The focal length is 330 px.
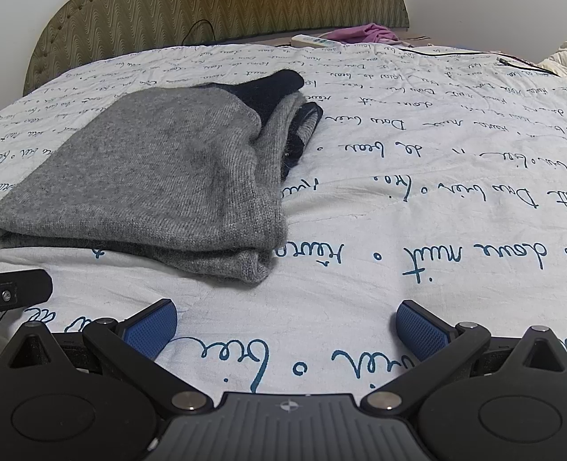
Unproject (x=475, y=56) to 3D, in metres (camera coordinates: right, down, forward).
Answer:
(0.429, -0.387, 0.577)

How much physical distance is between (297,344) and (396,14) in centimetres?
210.1

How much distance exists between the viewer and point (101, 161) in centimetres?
23.0

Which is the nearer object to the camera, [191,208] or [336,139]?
[191,208]

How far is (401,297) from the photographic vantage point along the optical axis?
0.468 ft

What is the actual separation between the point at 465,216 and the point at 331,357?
0.431 feet

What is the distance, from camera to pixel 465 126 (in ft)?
1.006

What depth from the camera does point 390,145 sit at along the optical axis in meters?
0.270

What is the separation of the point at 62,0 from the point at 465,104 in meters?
1.140

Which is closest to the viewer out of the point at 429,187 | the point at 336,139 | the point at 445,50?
the point at 429,187

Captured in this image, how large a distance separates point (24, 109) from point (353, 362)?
0.737 meters

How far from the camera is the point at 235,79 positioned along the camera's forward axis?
0.456 m

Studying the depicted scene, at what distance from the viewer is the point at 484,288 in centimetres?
14.2

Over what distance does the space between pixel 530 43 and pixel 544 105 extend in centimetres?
156.8

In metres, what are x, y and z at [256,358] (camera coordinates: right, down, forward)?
(-0.010, 0.048, 0.120)

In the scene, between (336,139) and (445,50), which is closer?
(336,139)

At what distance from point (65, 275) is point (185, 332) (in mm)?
82

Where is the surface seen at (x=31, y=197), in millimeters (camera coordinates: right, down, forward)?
(-175, -22, 182)

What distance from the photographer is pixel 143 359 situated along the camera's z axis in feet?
0.229

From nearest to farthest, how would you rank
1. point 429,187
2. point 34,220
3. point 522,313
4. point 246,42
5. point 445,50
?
point 522,313
point 34,220
point 429,187
point 445,50
point 246,42

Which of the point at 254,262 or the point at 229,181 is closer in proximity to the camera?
the point at 254,262

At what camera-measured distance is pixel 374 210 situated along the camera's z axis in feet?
0.638

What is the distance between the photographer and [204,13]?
993 mm
